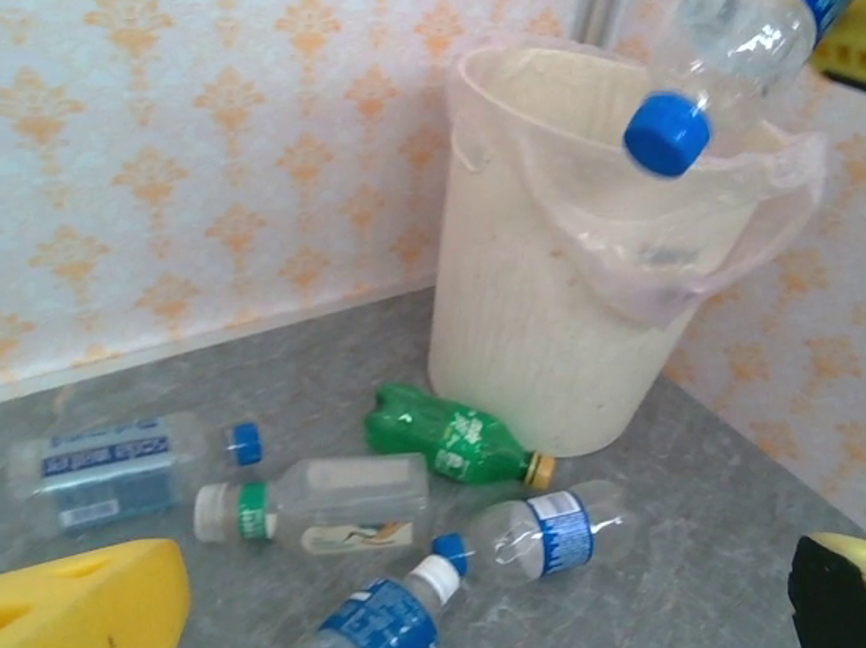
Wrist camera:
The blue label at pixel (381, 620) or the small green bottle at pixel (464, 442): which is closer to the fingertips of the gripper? the blue label
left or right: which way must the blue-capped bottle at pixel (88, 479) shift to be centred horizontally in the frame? right
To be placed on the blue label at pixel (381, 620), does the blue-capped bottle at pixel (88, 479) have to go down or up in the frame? down
